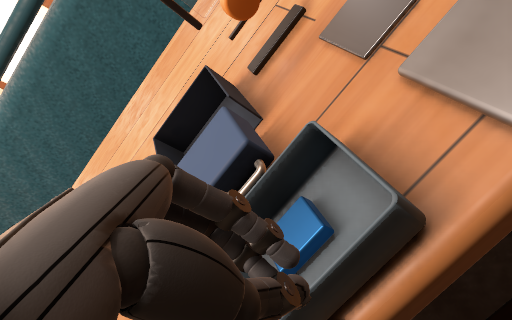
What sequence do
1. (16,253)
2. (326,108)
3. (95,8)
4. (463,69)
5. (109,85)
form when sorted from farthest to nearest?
1. (109,85)
2. (95,8)
3. (326,108)
4. (463,69)
5. (16,253)

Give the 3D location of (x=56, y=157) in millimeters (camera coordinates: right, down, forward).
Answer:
(-1117, -14, 1836)

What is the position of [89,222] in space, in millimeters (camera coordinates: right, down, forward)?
(-37, 14, 73)

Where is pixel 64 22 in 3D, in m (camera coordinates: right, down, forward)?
(-0.890, -0.639, 1.523)

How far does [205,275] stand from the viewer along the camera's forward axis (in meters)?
0.082

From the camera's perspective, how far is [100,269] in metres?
0.066

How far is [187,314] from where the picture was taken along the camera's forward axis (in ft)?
0.265

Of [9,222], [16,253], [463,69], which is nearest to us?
[16,253]

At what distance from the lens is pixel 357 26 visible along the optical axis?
375 millimetres

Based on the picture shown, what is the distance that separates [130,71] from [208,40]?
1.164 meters

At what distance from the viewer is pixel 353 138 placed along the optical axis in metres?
0.319

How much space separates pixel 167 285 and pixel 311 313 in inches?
7.80

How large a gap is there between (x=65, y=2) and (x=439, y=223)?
5.836 feet

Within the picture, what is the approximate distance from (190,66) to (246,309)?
71.6 cm

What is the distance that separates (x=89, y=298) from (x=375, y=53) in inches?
13.87

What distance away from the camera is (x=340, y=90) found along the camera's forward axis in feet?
1.181

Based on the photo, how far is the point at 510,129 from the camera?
224 millimetres

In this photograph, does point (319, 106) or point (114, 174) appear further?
point (319, 106)

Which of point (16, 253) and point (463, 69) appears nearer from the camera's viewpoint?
point (16, 253)

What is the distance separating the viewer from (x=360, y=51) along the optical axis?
354 millimetres

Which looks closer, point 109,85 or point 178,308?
point 178,308

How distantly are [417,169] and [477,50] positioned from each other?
0.332 feet

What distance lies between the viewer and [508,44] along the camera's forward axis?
236 millimetres
